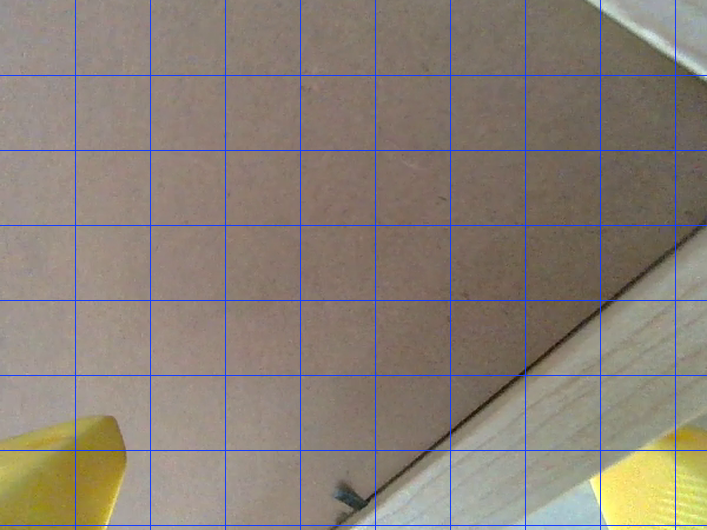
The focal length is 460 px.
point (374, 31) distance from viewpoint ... 9cm
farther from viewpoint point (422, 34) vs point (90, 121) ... point (90, 121)
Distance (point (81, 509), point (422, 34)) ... 11cm
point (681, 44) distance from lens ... 7cm
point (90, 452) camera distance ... 8cm
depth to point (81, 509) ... 8cm
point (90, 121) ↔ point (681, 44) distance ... 14cm
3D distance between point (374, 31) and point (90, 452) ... 10cm
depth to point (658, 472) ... 7cm
